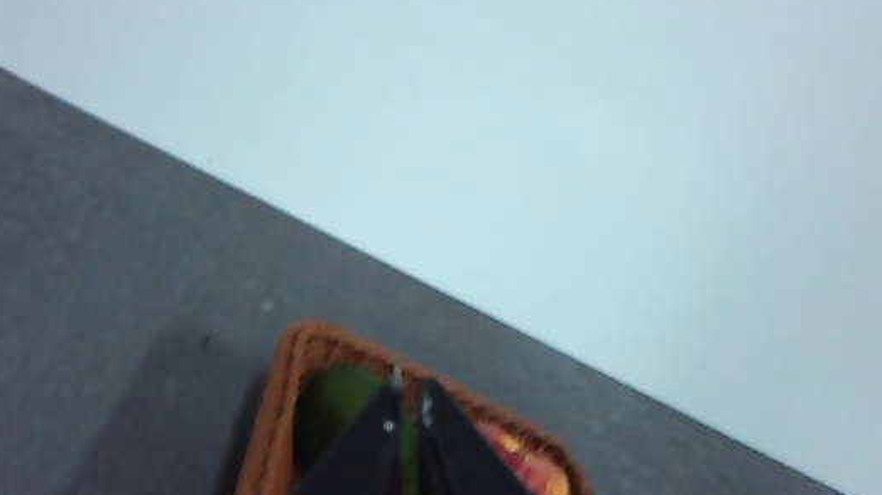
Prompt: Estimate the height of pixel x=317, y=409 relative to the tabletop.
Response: Approx. 1.9 in

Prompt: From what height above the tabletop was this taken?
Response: Approx. 10.2 in

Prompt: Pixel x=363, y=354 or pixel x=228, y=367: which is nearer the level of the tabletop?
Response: Pixel x=228, y=367

